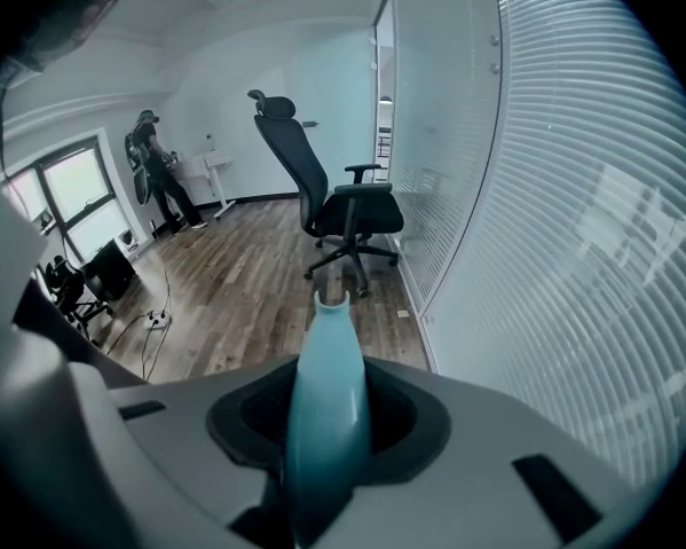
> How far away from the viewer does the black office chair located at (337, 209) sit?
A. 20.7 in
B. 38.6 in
B
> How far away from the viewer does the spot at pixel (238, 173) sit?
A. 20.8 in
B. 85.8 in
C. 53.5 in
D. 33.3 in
B
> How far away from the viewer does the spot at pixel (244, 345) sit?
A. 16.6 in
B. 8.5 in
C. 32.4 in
C
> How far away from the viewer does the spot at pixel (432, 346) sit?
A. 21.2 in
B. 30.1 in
B
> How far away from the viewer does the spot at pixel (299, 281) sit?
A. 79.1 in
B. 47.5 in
B
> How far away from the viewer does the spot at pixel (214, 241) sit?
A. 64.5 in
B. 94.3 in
A
